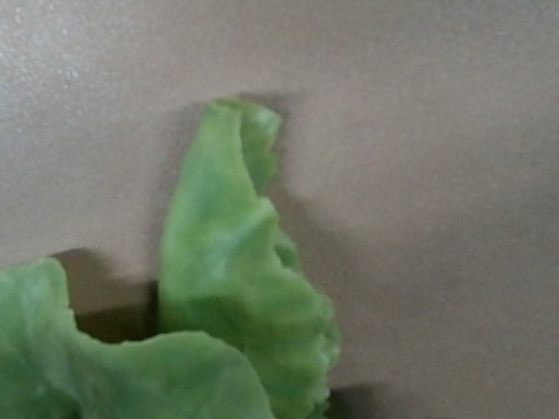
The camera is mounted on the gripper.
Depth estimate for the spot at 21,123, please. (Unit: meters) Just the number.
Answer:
0.151
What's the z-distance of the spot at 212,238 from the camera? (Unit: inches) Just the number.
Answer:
5.7
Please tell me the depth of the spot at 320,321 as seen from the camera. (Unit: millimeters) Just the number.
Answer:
146
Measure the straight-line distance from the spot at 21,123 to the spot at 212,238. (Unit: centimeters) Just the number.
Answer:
4.9
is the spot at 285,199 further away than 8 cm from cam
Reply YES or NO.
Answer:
YES
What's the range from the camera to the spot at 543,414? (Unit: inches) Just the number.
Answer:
6.7
